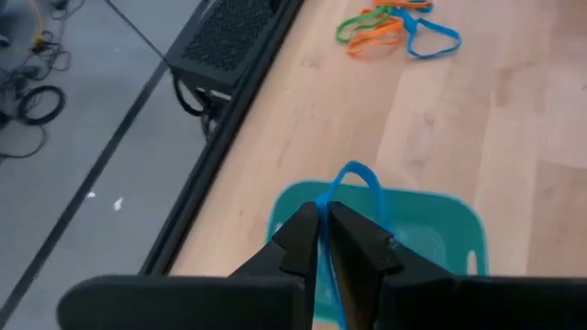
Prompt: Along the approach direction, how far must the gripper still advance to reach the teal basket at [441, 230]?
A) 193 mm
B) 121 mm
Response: B)

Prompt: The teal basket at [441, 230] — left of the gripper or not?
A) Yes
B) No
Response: B)

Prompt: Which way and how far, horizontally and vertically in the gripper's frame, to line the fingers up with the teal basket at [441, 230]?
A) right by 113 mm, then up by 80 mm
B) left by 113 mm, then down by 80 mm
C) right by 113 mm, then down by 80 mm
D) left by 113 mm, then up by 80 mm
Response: C)

